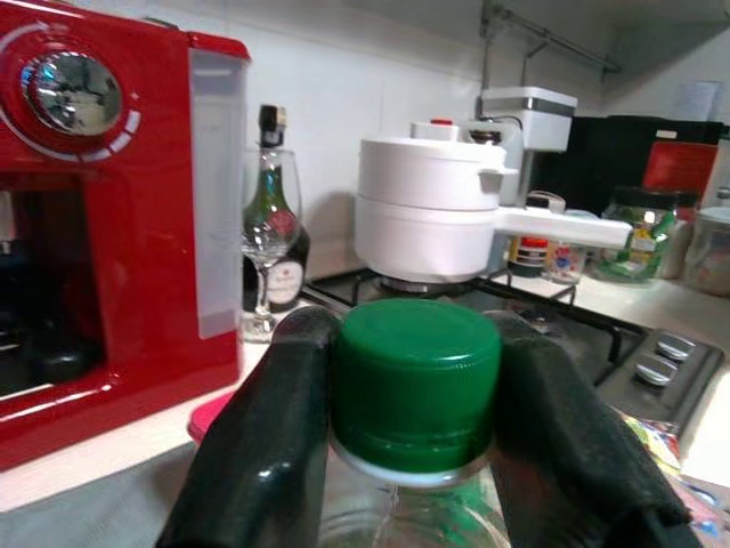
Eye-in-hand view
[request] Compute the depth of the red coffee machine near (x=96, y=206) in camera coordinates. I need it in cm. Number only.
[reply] 28.2
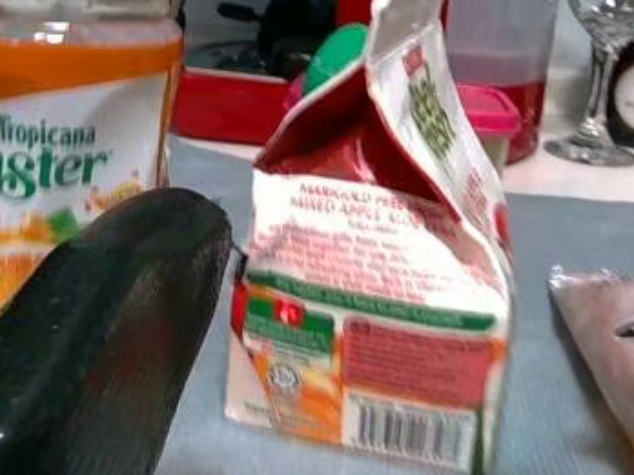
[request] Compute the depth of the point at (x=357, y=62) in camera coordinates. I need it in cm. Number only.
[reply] 15.2
